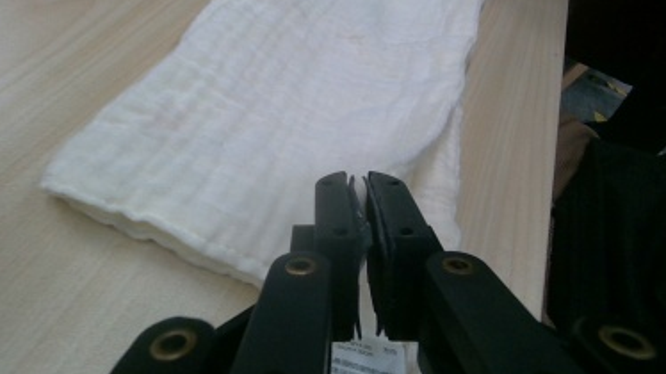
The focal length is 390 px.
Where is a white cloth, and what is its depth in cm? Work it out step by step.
Location: (303, 89)
Edges: (88, 125), (460, 125)
Span in pixels = 460 - 88 = 372 px
True span: about 16.4 cm
Distance = focal length * true span / span in pixels = 390 * 16.4 / 372 = 17.2 cm
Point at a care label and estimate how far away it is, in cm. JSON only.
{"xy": [369, 369], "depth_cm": 9.2}
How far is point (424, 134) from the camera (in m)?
0.179
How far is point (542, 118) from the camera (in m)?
0.213
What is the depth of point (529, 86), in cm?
22.7
